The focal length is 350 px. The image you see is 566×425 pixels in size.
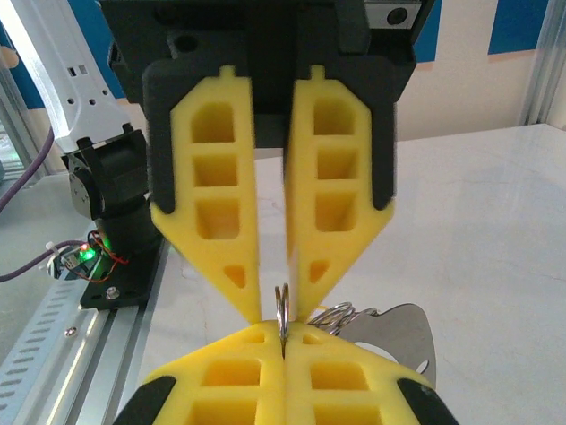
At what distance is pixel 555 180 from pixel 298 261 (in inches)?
22.42

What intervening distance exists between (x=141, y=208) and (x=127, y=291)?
92 millimetres

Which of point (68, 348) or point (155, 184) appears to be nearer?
point (155, 184)

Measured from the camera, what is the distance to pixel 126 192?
1.186 ft

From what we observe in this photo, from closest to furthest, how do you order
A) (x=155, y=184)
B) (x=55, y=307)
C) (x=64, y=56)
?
(x=155, y=184), (x=64, y=56), (x=55, y=307)

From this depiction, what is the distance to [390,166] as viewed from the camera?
90mm

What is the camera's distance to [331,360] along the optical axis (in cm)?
7.1

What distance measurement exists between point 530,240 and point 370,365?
0.418 meters

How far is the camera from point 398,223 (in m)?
0.446

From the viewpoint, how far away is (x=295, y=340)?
79 millimetres

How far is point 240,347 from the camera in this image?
7.5 centimetres

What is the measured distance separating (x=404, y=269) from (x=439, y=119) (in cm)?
48.2

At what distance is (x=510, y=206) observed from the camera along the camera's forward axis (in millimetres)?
456

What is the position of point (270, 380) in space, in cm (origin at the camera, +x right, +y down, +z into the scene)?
(-0.2, 3.0, 6.3)

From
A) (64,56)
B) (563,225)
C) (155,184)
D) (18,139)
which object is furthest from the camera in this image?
(18,139)

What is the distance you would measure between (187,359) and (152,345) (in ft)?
0.909

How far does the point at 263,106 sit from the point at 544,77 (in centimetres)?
81.1

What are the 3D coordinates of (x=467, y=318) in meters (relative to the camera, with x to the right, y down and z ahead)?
(0.164, 0.094, 0.312)

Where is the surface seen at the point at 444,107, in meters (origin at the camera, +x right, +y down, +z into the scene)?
(0.332, -0.216, 0.720)

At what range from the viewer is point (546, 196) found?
1.539 feet

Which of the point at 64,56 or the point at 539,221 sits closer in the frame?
the point at 64,56

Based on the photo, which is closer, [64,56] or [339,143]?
[339,143]

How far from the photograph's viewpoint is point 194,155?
3.36 inches
